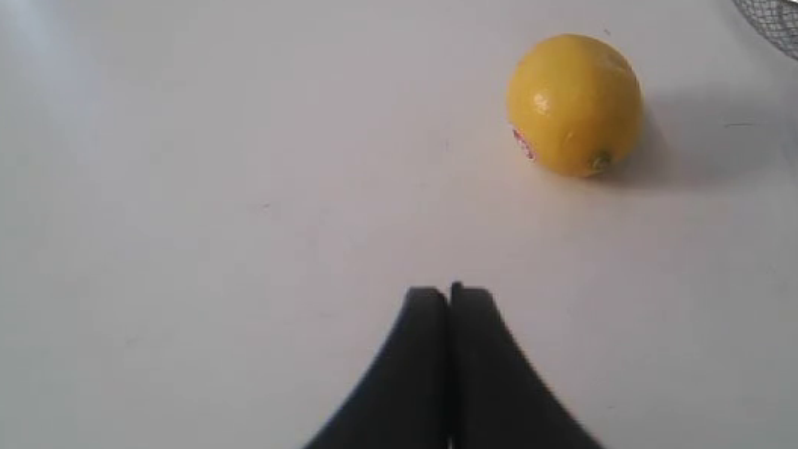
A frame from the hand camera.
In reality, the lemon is 2.1 inches wide.
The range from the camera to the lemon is 11.4 inches.
